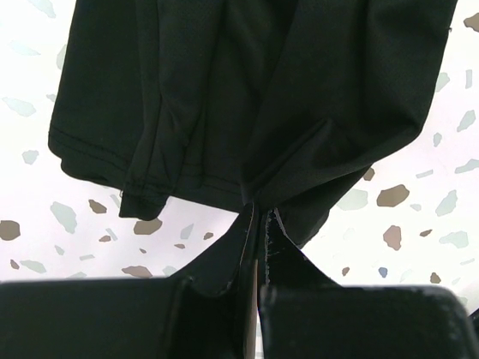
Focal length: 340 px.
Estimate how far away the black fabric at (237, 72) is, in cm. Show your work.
Real size ≈ 18.5 cm
Endpoints: (68, 46), (430, 102)
Size in pixels = √((430 - 68)² + (102 - 46)²) = 366 px
Distance from the camera = focal length × real size / size in pixels = 340 × 18.5 / 366 = 17.2 cm
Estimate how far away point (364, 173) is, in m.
0.19
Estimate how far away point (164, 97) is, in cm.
16.5
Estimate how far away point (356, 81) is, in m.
0.17
